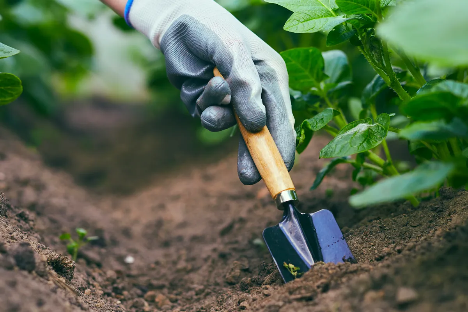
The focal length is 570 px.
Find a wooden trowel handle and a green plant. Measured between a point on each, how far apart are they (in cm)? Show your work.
Wooden trowel handle: pixel (268, 161), depth ≈ 47.5 cm
Green plant: pixel (77, 243), depth ≈ 56.4 cm
Offset in the image plane ≈ 20.1 cm
Depth offset = 56.4 - 47.5 = 8.9 cm
Total distance = √(offset in the image plane² + depth offset²) = √(20.1² + 8.9²) = 22.0 cm
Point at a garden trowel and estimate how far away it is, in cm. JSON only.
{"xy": [294, 224], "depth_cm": 46.7}
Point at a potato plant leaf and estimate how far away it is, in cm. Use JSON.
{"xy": [404, 185], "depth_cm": 35.5}
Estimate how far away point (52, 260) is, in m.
0.448
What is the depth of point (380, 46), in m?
0.463
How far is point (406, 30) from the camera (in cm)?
34.0
